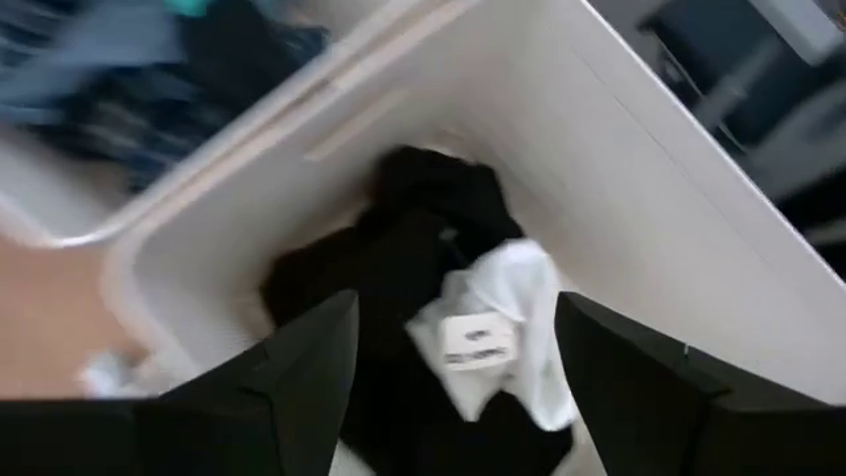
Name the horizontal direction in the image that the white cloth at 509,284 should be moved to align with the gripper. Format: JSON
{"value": "left"}
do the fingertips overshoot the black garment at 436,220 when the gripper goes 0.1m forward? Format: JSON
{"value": false}
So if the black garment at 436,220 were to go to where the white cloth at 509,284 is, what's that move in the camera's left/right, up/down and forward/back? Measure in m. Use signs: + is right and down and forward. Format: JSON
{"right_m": 0.047, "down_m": 0.044, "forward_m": -0.027}
